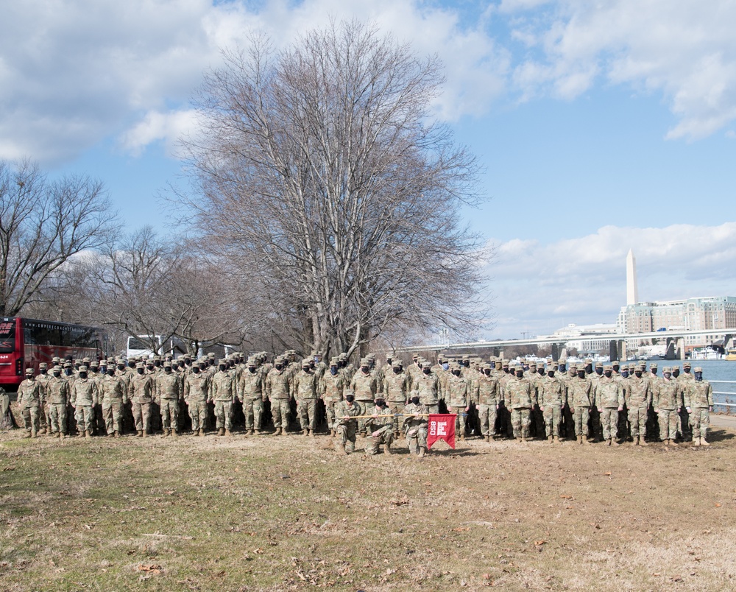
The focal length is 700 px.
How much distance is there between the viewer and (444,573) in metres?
6.84

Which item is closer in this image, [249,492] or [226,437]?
[249,492]

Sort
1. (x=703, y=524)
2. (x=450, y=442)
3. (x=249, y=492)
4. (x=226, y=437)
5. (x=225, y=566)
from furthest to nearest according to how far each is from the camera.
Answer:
1. (x=226, y=437)
2. (x=450, y=442)
3. (x=249, y=492)
4. (x=703, y=524)
5. (x=225, y=566)

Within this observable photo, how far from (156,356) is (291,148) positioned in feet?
27.8

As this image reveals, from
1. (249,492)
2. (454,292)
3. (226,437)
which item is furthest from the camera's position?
(454,292)

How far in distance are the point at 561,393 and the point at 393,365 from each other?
3.72 meters

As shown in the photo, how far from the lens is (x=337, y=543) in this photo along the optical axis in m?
7.73

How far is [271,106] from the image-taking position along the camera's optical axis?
2356 cm

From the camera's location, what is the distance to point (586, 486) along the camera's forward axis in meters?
10.7

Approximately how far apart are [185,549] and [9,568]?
64.6 inches

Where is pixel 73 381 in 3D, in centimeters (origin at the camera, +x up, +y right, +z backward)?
(-207, -717, -1706)

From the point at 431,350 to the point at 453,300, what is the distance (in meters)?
5.80

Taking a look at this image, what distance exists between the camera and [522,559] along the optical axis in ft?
23.7

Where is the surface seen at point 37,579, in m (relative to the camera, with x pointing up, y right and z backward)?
(-2.60, -3.03, -6.45)

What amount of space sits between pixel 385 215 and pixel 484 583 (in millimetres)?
17318

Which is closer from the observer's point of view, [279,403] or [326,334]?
[279,403]

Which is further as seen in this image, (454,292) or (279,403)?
(454,292)

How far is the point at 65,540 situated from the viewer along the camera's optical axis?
7.55 m

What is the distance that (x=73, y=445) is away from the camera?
1514cm

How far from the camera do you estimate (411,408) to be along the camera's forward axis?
14.4 meters

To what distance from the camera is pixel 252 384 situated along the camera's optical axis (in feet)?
54.2

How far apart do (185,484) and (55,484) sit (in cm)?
192

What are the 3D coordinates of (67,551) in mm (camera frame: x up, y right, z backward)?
(-2625, -3085, -7203)
